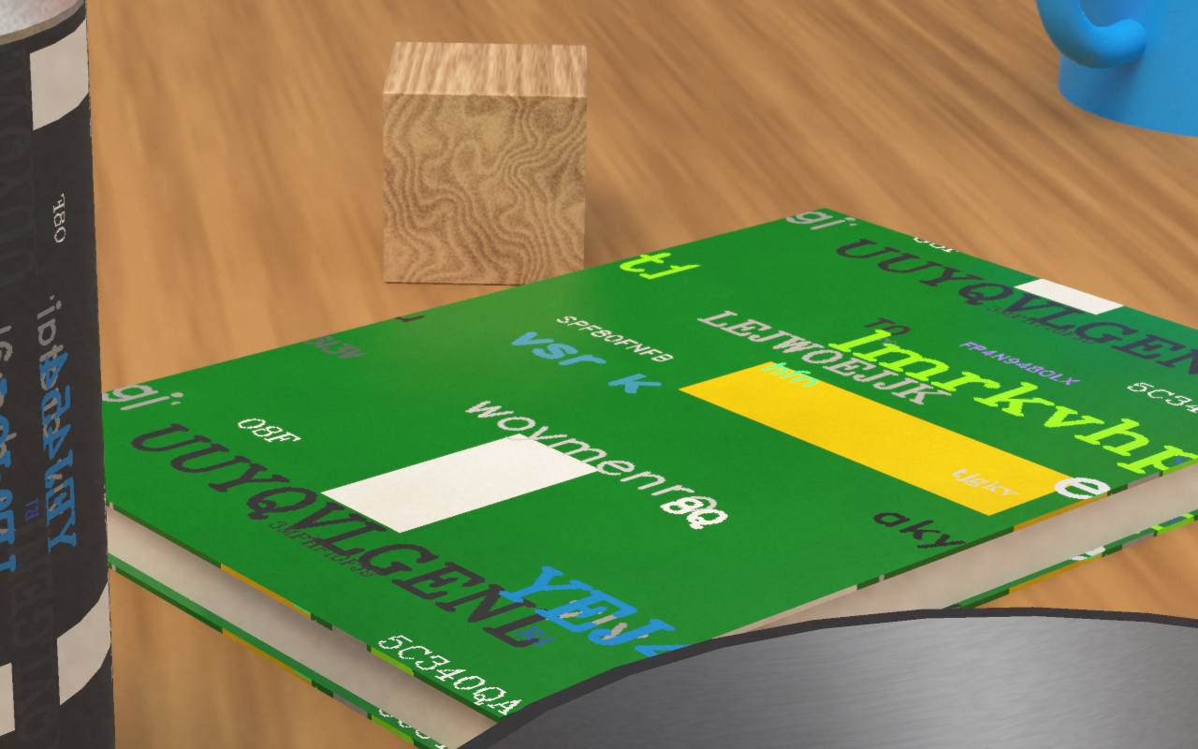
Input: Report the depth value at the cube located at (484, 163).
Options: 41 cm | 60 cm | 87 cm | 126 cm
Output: 60 cm
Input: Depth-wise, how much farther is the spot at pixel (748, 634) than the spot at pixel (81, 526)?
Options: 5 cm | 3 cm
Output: 5 cm
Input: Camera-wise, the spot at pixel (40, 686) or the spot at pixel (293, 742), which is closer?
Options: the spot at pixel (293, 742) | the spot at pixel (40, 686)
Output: the spot at pixel (40, 686)
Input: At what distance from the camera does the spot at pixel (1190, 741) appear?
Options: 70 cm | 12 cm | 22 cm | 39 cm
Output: 39 cm
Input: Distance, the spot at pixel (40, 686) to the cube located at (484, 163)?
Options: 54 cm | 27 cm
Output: 27 cm
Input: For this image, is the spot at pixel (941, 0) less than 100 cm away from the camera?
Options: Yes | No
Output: Yes
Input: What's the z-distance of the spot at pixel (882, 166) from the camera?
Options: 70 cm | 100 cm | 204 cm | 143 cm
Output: 70 cm
